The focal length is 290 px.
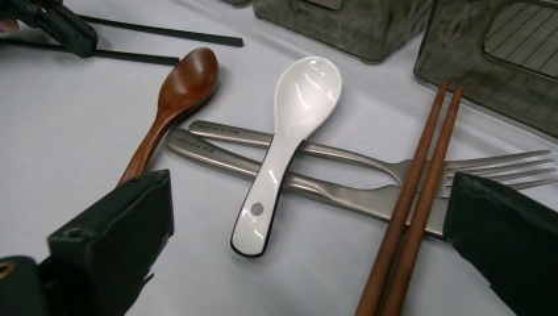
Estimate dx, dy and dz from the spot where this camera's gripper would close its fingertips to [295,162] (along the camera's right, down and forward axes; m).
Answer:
(0.001, -0.004, 0.052)

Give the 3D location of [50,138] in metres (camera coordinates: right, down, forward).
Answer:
(-0.166, -0.014, 0.206)

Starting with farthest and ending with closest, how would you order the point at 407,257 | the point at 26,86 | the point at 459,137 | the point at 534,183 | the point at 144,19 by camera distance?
1. the point at 144,19
2. the point at 26,86
3. the point at 459,137
4. the point at 534,183
5. the point at 407,257

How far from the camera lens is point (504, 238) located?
0.069m

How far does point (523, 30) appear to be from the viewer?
21.8 cm

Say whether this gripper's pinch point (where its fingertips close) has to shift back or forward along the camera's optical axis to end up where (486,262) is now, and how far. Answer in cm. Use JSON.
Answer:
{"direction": "back", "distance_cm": 3.8}

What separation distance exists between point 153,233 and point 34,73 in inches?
11.93

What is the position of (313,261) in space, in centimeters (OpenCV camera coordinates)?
(1.6, 4.6, 12.8)

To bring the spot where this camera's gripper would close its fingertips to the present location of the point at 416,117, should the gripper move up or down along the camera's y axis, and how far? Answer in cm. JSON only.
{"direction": "up", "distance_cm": 3.1}

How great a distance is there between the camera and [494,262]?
0.072 meters

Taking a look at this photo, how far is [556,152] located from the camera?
15.0cm

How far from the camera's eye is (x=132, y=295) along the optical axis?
0.209 feet

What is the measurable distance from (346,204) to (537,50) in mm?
190

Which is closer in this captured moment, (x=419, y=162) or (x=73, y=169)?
(x=419, y=162)

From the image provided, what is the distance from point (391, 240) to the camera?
0.122 meters

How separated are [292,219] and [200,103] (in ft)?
0.355

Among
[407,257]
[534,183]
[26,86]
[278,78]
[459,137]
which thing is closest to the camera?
[407,257]

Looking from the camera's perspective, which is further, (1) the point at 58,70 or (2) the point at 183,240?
(1) the point at 58,70

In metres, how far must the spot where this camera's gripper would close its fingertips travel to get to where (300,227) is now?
0.039

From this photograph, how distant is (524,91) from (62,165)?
10.96 inches

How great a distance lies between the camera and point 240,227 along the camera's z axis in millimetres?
131

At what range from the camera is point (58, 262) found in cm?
5.0

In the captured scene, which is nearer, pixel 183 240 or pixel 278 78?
pixel 183 240

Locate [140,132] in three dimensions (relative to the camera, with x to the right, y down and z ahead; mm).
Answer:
(-96, -18, 198)

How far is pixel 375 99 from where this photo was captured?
0.628 feet

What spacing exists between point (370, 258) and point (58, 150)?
0.694 ft

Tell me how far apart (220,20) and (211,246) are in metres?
0.245
